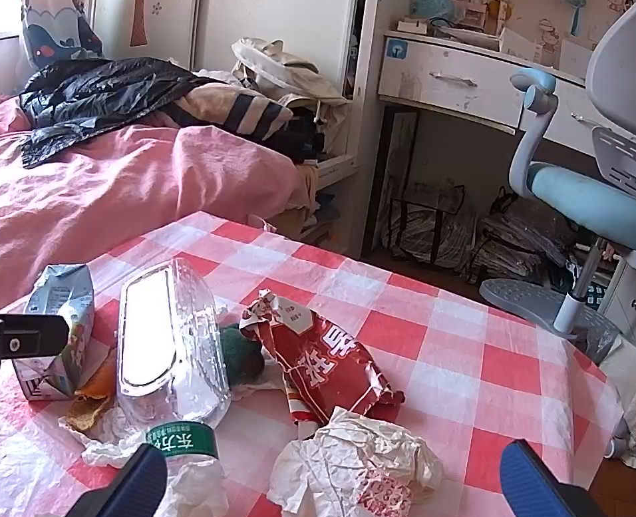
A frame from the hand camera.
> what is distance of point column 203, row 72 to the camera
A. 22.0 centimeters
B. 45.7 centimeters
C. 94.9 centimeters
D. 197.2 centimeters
C
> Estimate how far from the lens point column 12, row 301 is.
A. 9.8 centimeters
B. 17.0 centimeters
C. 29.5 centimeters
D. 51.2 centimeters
C
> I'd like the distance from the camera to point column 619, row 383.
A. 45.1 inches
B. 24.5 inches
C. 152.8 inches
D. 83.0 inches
B
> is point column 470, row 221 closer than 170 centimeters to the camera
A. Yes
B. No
A
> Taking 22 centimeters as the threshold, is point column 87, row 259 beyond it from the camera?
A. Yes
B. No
A
